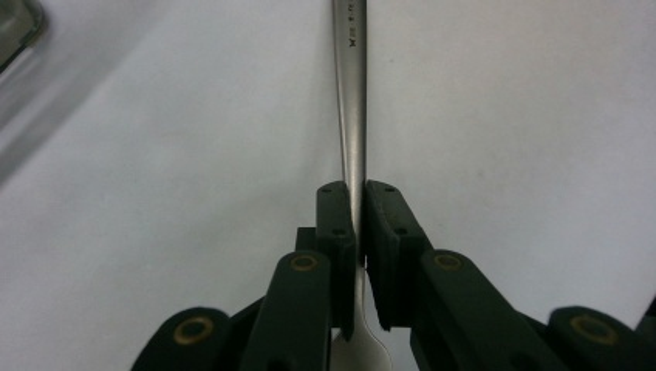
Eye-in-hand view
which of the point at (645, 139) and the point at (339, 299) does the camera see from farther away
(a) the point at (339, 299)
(b) the point at (645, 139)
(b)
which of the point at (638, 268) and the point at (39, 246) does the camera see from farther away
(a) the point at (39, 246)
(b) the point at (638, 268)
(b)
how about the point at (215, 280), is it farther than 30 cm from the camera
(a) No
(b) Yes
(a)
Measure the straight-line distance from the point at (608, 297) to the point at (645, 139).
(a) 40.9 cm
(b) 22.5 cm
(c) 6.8 cm
(d) 12.4 cm
(c)
From this vantage point, how far off is the point at (608, 297)?
(a) 13.3 cm
(b) 6.6 cm
(a)
How much distance lies between the point at (39, 246) and the point at (215, 280), point to point?
(a) 2.9 cm
(b) 1.5 cm
(c) 5.9 cm
(c)
Guess how far the point at (444, 71) is from the lens.
(a) 19.3 cm
(b) 9.1 cm
(c) 13.3 cm
(d) 6.3 cm
(c)
The point at (638, 268) and the point at (339, 299): distance?
(a) 13.8 cm
(b) 7.5 cm
(a)
